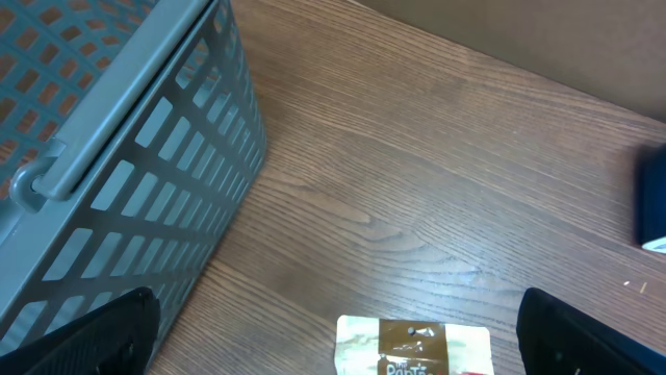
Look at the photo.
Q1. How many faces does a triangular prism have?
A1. Five faces

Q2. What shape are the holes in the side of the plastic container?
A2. Roughly rectangular, with rounded corners

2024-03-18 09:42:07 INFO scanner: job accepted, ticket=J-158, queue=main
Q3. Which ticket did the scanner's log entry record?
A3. The log entry recorded ticket J-158.

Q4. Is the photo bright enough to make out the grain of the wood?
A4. Yes, the light is soft but the wood grain shows clearly.

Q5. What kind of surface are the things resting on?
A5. They are on a brown surface with a wood-grain look.

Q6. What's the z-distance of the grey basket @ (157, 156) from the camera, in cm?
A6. 18.0cm

